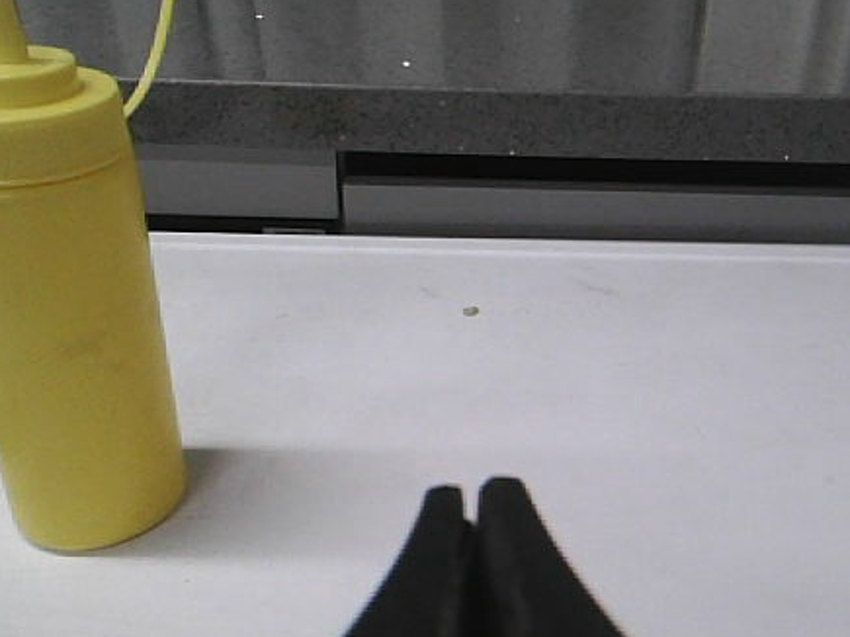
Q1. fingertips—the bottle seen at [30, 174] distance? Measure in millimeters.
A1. 225 mm

